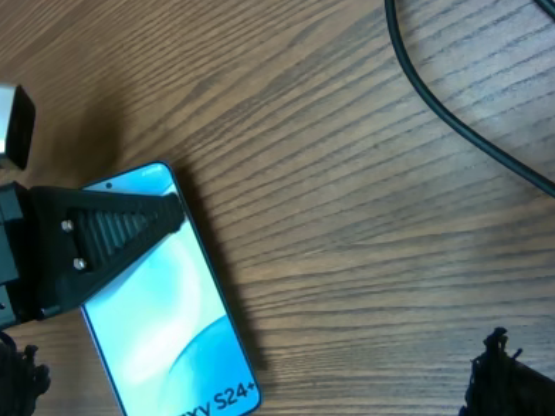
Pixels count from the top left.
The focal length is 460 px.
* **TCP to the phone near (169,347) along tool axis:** 13.2 cm
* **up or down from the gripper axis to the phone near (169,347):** down
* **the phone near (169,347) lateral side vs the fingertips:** left
